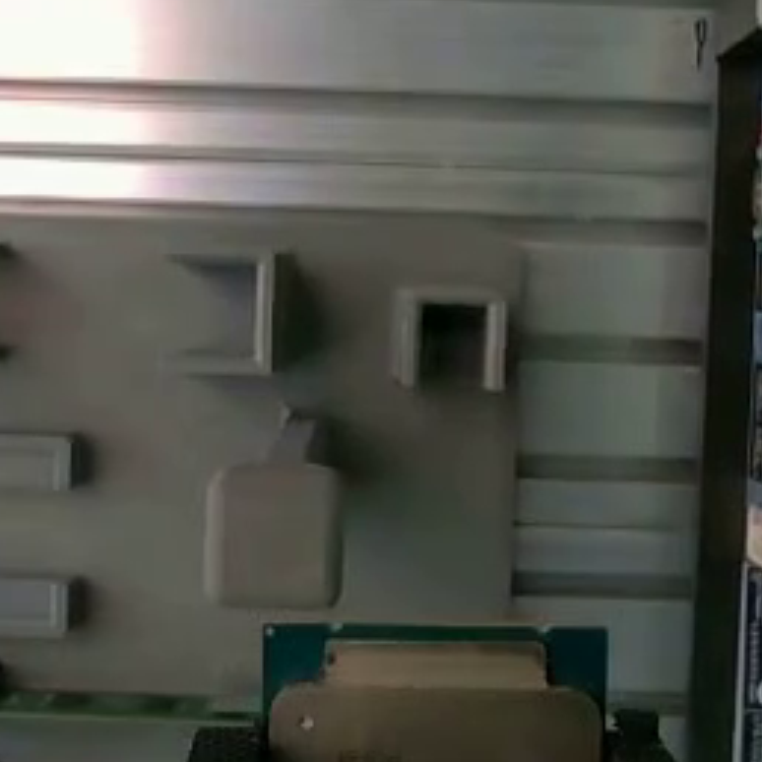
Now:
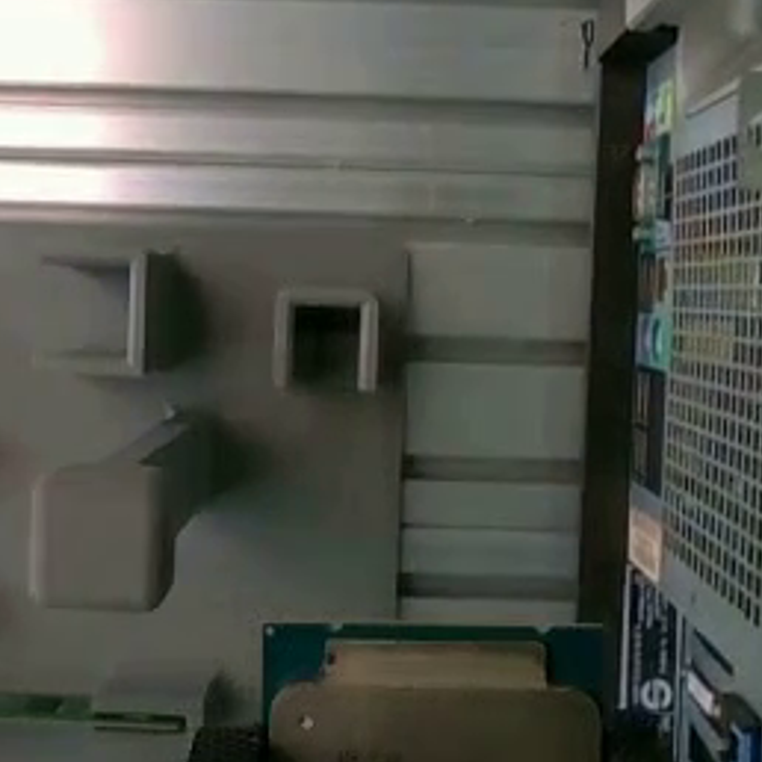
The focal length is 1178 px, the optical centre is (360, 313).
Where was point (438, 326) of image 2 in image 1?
[549, 325]
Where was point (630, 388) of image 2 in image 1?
[747, 386]
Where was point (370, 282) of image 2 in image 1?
[496, 281]
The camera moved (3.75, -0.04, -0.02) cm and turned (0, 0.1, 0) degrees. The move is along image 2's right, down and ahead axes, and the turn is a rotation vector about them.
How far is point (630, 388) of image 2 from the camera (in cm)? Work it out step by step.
Match in image 1: (747, 386)
Lens distortion: small
Corrected for the turn = (747, 386) rotated by (0, -0.1, 0) degrees = (745, 386)
Disparity in x = 745 - 630 = 115 px
Pixels from centre = 745 - 360 = 385 px
Depth = (focal length · move right - pixels from centre · move ahead) / disparity = (1178 · 3.75 - 385 · (-0.02)) / 115 = (4417.5 - (-7.7)) / 115 = 4425.2 / 115 = 38.5 cm
